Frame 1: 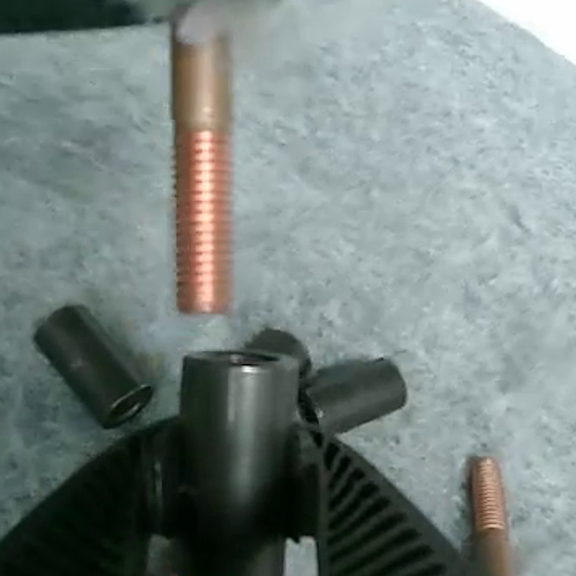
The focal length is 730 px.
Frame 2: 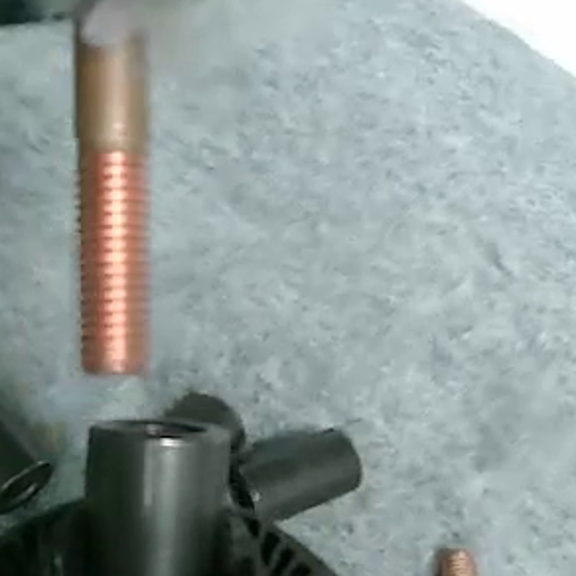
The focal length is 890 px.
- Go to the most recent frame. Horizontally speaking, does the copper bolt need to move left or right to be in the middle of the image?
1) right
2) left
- 1)
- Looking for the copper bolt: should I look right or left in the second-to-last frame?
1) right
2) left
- 2)
